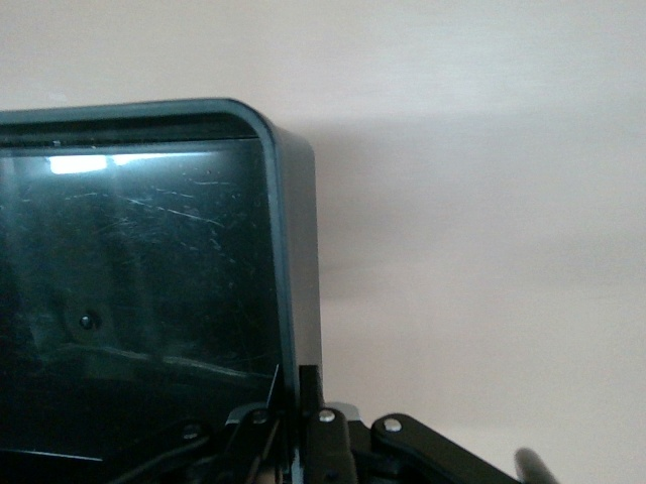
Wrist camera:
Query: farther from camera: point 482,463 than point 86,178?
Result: no
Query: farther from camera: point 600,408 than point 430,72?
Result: yes
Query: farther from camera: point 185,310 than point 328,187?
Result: no
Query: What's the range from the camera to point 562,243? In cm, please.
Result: Around 28.3 centimetres.
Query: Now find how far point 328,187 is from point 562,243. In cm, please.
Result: ~17.6 centimetres
